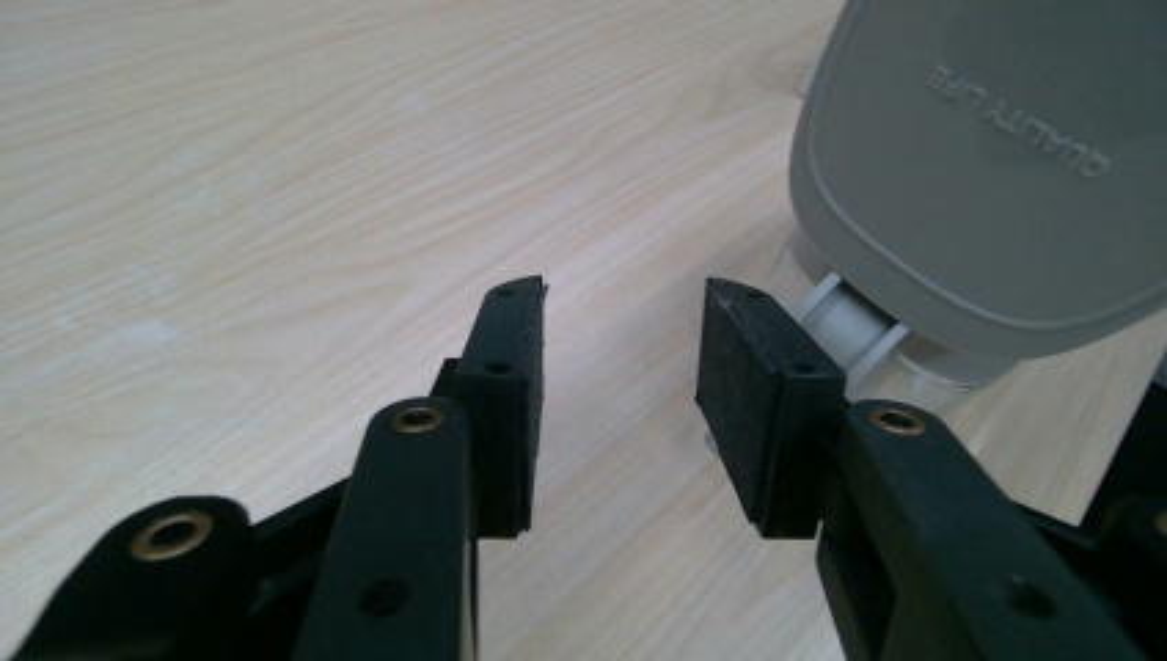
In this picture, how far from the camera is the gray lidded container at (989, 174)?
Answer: 0.111 meters
